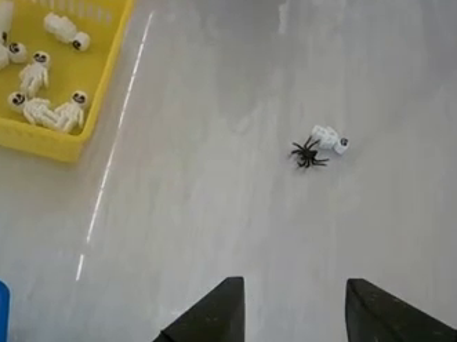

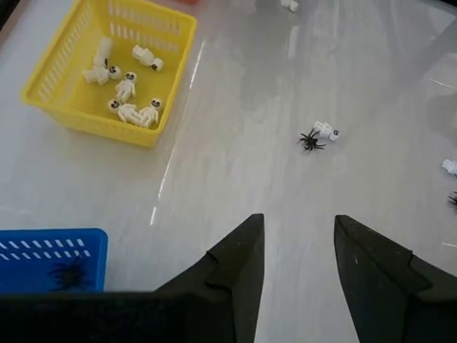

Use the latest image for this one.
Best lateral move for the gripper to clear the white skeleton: right.
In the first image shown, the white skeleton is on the left.
